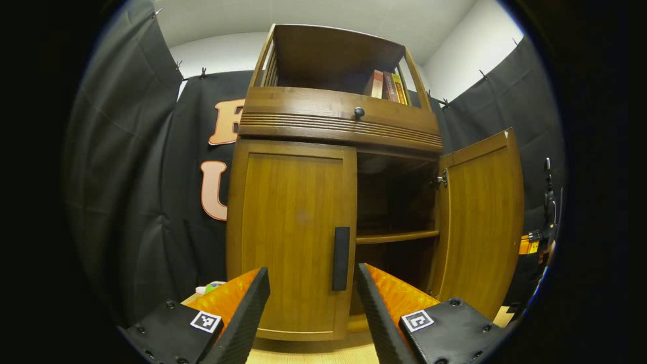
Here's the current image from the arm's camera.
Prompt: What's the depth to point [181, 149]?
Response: 101.6 cm.

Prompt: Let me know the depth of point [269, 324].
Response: 35.1 cm.

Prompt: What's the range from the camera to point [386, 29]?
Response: 166.4 cm.

